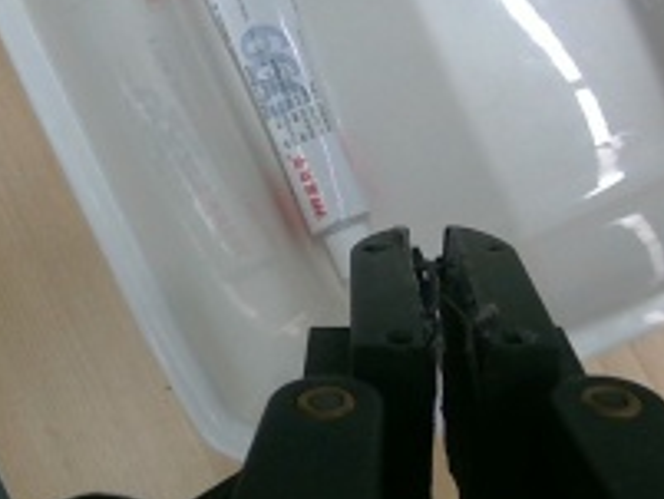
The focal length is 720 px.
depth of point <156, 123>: 0.259 metres.
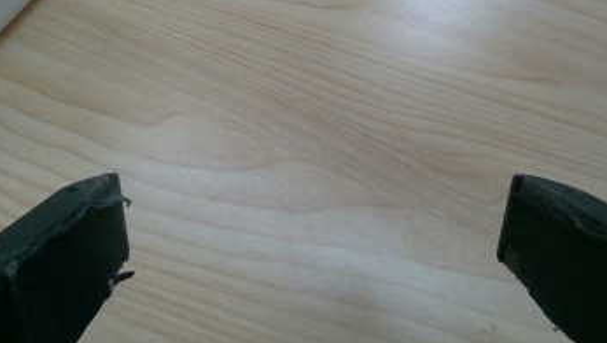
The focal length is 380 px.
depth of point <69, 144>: 0.158 metres.
